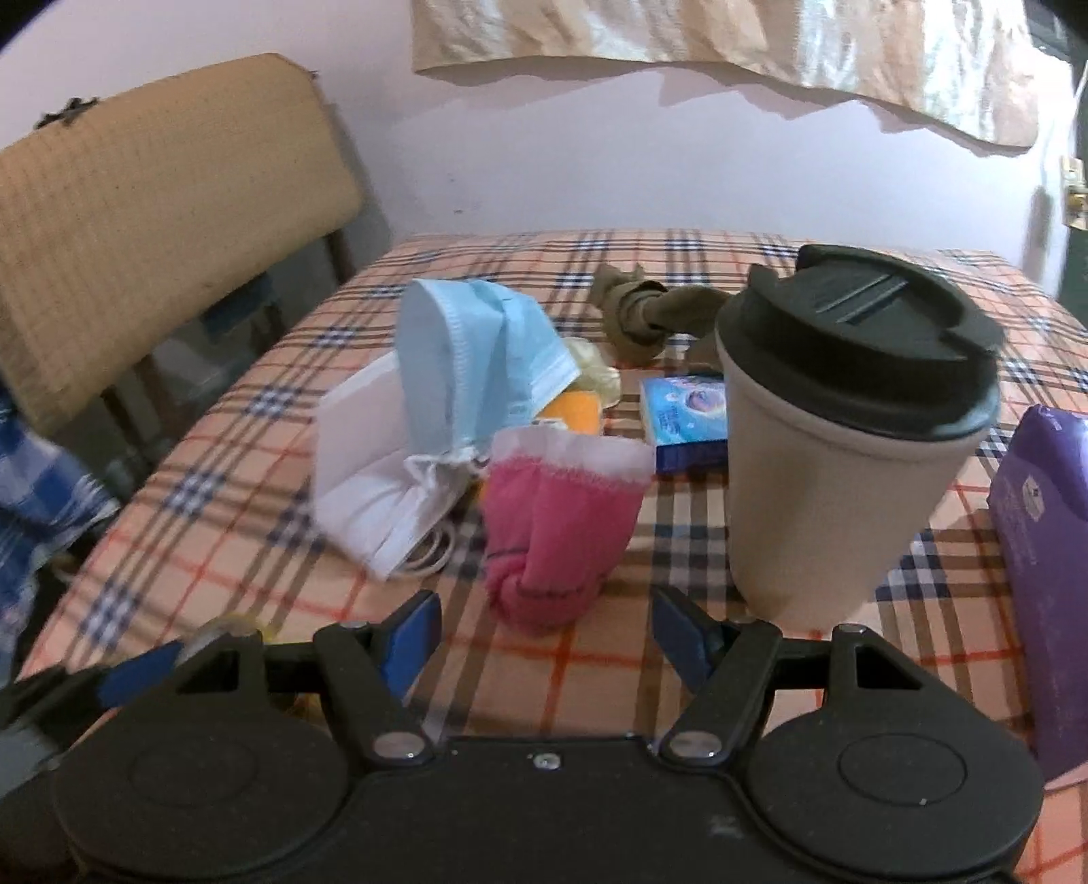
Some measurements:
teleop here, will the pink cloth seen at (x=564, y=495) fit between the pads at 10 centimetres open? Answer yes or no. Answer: yes
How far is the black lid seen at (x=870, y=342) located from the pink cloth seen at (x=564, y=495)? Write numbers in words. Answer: eleven centimetres
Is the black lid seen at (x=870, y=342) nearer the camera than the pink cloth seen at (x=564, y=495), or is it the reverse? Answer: the black lid
